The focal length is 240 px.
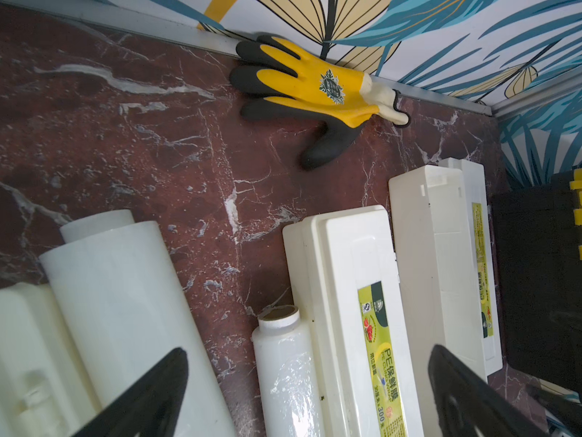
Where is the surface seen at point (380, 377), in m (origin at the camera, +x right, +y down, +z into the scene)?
(0.078, 0.129, 0.208)

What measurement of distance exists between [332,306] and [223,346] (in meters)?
0.116

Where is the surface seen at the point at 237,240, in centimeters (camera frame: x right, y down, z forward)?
(-5.4, 2.1, 25.7)

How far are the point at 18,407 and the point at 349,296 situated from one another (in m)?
0.195

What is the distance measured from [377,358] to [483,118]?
0.577 metres

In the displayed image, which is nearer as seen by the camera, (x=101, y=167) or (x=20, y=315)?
(x=20, y=315)

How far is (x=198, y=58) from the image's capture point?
25.9 centimetres

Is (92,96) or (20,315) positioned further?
(92,96)

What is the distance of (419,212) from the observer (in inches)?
12.54

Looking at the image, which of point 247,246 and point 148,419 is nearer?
point 148,419

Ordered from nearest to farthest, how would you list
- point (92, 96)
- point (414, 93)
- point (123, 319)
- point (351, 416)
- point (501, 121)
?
point (123, 319) < point (351, 416) < point (92, 96) < point (414, 93) < point (501, 121)

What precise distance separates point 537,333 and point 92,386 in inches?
25.17

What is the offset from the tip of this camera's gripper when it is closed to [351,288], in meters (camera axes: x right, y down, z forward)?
(0.046, 0.006, 0.109)

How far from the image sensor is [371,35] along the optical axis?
32.3 cm

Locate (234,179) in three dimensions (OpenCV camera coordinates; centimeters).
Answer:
(-5.8, -3.8, 26.2)

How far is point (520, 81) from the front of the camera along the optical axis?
19.00 inches

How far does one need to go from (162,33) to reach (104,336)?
0.268 meters

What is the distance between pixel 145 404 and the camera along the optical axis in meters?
0.073

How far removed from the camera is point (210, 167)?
25.2 centimetres

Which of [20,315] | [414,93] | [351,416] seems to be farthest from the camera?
[414,93]

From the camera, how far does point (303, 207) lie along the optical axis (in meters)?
0.296

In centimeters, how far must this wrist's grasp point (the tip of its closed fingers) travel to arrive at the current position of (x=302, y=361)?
13.7

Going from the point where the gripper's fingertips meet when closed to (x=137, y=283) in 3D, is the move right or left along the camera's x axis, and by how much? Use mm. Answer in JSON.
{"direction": "left", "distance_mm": 106}

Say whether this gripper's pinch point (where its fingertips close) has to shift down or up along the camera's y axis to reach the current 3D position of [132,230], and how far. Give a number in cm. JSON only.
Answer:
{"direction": "up", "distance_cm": 4.3}

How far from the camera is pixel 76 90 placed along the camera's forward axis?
0.699 ft

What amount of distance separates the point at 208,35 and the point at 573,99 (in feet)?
2.374

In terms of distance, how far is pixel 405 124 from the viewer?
0.343 m
